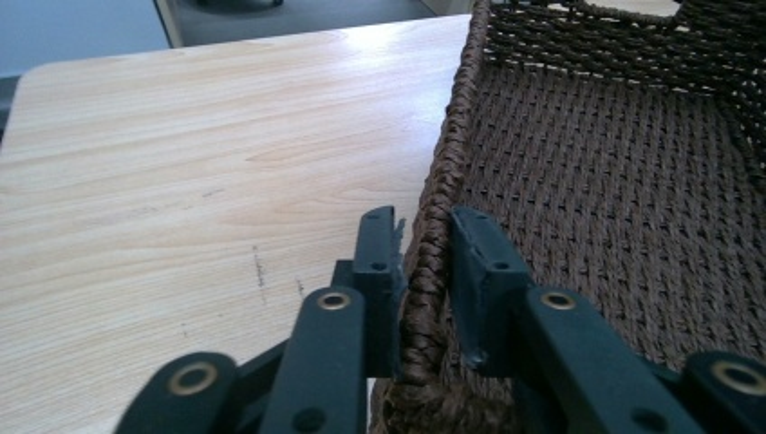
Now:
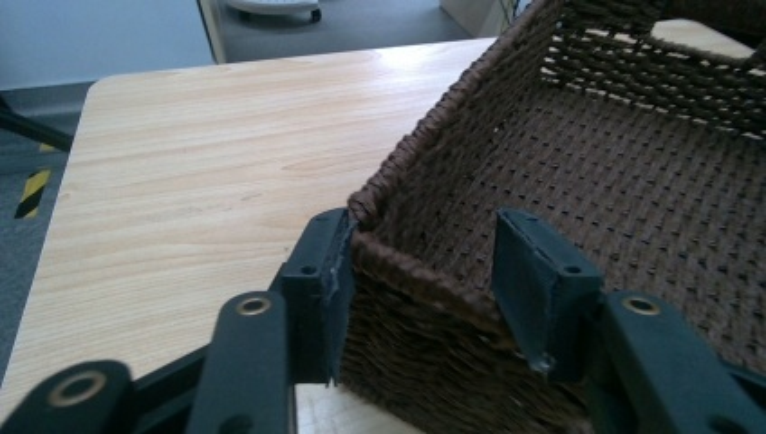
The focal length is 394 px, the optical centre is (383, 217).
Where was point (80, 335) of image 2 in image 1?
[18, 361]
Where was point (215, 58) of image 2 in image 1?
[171, 44]
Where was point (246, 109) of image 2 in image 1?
[203, 97]
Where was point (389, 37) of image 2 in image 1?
[355, 19]
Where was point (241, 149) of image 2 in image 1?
[199, 140]
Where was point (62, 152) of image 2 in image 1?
hidden
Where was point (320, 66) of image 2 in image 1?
[283, 47]
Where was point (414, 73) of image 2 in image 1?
[383, 53]
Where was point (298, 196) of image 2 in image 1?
[266, 189]
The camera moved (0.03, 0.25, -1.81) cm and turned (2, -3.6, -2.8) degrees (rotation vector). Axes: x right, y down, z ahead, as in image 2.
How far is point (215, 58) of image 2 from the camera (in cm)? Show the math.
Match in image 1: (171, 44)
Lens distortion: small
With the camera's turn undone = (171, 44) rotated by (-2, 3.6, 2.8) degrees = (213, 56)
Shift in x = 213 - 215 = -2 px, too small to triangulate
Depth by eye ≈ 134.9 cm
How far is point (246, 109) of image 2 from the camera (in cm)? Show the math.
Match in image 1: (203, 97)
Lens distortion: small
With the camera's turn undone = (203, 97) rotated by (-2, 3.6, 2.8) degrees = (239, 107)
Shift in x = 239 - 246 = -7 px, too small to triangulate
Depth by eye ≈ 36.9 cm
